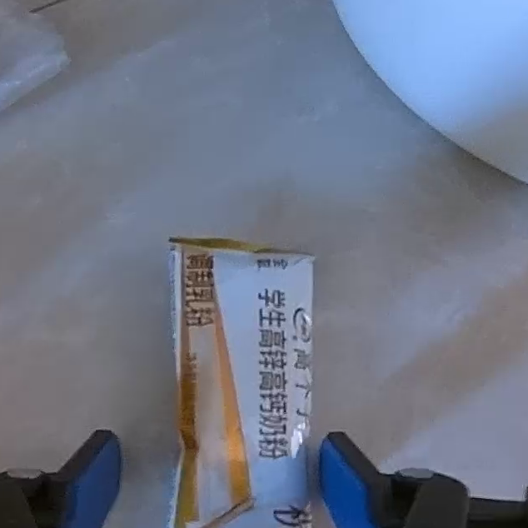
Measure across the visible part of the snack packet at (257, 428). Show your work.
Actual span ≈ 3.1 cm
Opposite edges: (179, 427), (308, 430)
Apparent span = √((308 − 179)² + (430 − 427)²) = 129 px
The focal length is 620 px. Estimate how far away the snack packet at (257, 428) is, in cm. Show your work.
Distance = focal length × actual span ÷ apparent span = 620 × 3.1 ÷ 129 = 14.9 cm
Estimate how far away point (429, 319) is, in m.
0.18
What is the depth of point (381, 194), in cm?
19.6
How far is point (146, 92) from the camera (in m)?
0.21
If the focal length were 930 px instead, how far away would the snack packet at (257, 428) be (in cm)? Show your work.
Distance = focal length × actual span ÷ apparent span = 930 × 3.1 ÷ 129 = 22.3 cm
